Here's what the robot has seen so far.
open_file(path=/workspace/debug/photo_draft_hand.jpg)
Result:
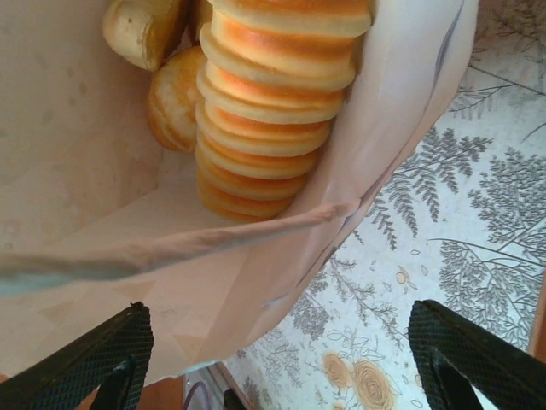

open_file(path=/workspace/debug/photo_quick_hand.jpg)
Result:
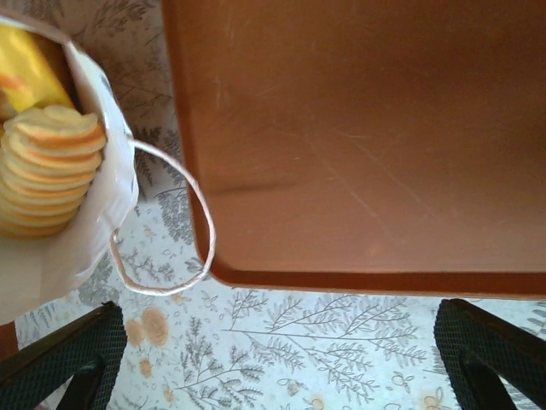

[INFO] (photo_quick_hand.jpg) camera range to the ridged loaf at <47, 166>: 23.3 centimeters
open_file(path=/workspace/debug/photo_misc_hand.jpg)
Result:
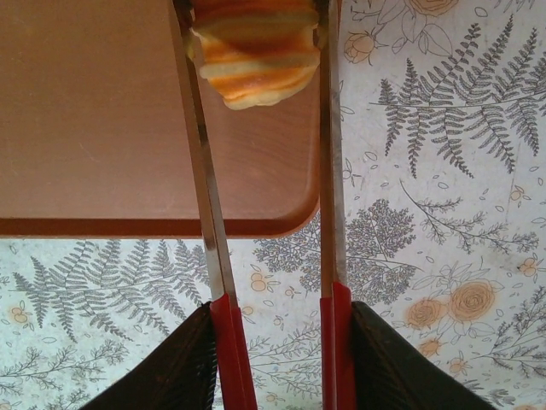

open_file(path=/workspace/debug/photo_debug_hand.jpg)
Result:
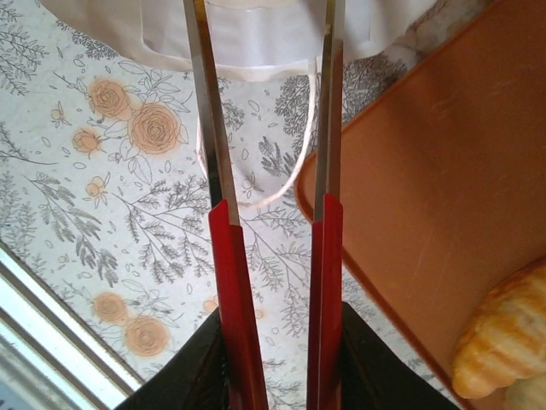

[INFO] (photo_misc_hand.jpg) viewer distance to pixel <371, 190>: 23.3 centimeters
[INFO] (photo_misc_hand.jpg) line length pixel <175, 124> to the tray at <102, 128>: 4.4 centimeters
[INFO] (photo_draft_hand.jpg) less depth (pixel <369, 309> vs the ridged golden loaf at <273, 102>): The ridged golden loaf at <273, 102>
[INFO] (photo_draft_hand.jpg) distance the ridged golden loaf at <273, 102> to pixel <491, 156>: 12.1 centimeters
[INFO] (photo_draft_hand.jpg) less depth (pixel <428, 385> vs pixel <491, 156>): Pixel <428, 385>
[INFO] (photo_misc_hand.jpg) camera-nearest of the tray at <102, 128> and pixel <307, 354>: The tray at <102, 128>
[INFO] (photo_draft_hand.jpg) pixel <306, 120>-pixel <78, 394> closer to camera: Pixel <78, 394>
